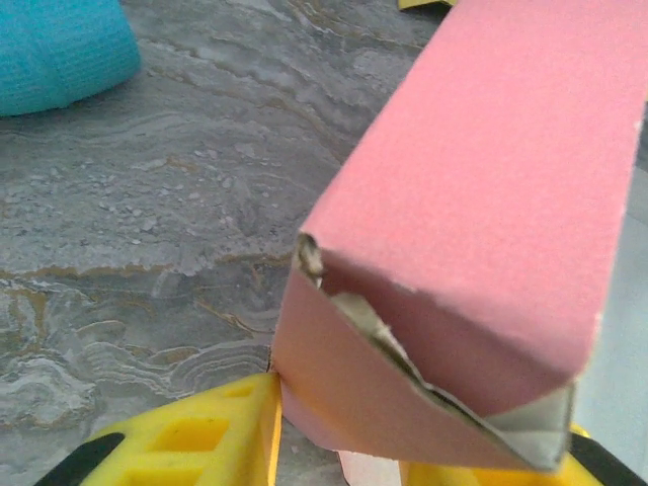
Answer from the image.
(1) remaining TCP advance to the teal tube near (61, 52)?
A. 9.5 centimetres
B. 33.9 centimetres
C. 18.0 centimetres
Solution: A
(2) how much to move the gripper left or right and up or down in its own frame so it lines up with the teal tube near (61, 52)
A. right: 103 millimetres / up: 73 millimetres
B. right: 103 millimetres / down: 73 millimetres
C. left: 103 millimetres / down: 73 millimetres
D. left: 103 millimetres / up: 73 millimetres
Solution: D
